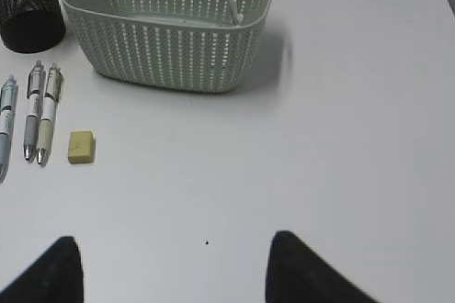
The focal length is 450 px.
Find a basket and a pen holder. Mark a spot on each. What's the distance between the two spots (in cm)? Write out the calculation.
Basket: at (169, 30), depth ≈ 40.4 cm
Pen holder: at (22, 0), depth ≈ 47.9 cm
Difference across the image ≈ 16.6 cm
Depth difference = 47.9 − 40.4 = 7.5 cm
Total distance = √(difference across the image² + depth difference²) = √(16.6² + 7.5²) = 18.2 cm
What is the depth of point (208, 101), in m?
0.466
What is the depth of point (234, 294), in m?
0.338
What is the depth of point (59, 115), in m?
0.462
